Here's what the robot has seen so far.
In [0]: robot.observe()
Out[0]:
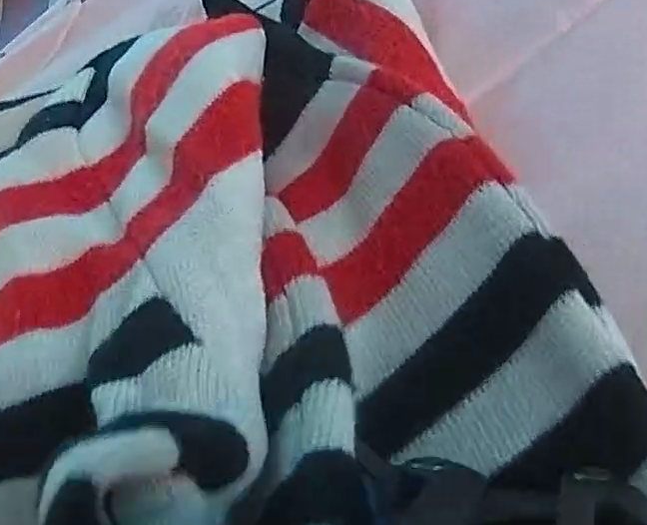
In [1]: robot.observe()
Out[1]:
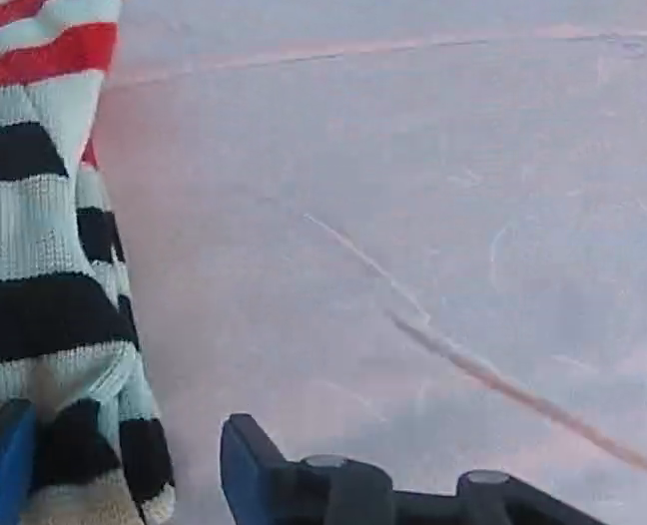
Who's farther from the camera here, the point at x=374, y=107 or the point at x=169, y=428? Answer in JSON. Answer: {"result": "point at x=374, y=107"}
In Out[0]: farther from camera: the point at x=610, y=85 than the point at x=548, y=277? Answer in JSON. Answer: {"result": true}
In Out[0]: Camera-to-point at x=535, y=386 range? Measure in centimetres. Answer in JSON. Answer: {"result_cm": 12.4}
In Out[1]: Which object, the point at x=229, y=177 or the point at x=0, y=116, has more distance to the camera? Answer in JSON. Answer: {"result": "point at x=229, y=177"}
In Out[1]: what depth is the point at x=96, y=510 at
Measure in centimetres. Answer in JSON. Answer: {"result_cm": 13.1}
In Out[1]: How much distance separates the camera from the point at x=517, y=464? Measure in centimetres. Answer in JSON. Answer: {"result_cm": 18.8}
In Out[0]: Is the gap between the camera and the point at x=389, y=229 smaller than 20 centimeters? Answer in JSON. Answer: {"result": true}
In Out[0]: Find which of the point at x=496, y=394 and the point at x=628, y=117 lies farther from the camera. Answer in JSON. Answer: {"result": "point at x=628, y=117"}
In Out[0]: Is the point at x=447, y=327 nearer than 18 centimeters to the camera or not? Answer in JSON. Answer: {"result": true}
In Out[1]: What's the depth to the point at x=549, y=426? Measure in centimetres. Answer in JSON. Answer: {"result_cm": 19.8}
